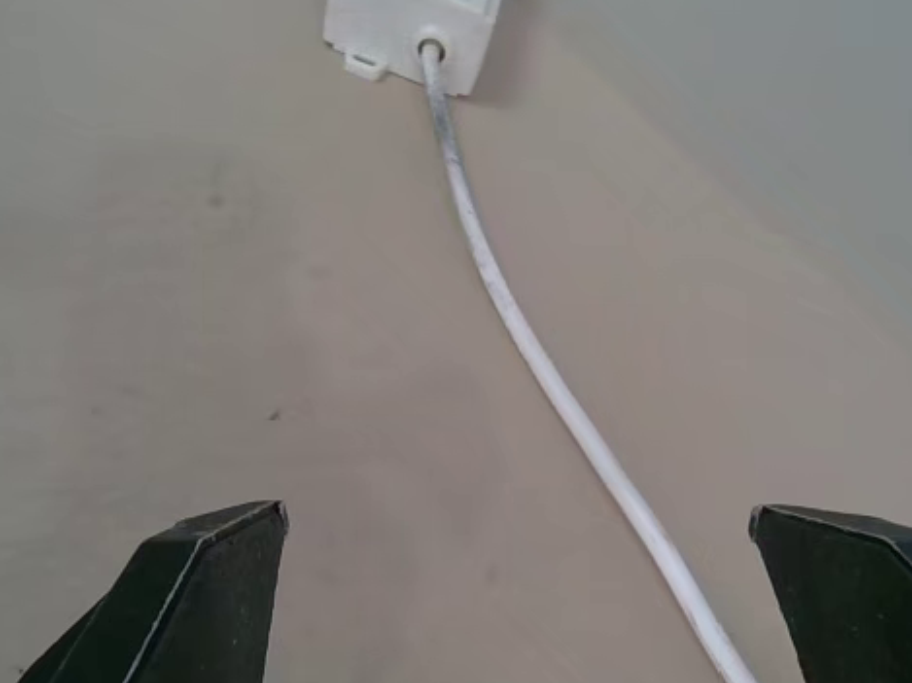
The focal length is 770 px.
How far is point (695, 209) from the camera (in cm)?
30.6
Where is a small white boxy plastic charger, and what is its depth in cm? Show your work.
Location: (378, 24)
Opposite edges: (325, 39), (489, 39)
Span in the image = 489 - 325 = 164 px
Real span ≈ 5.7 cm
Distance = focal length × real span / span in the image = 770 × 5.7 / 164 = 26.8 cm
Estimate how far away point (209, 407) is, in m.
0.200
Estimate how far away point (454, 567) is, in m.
0.200
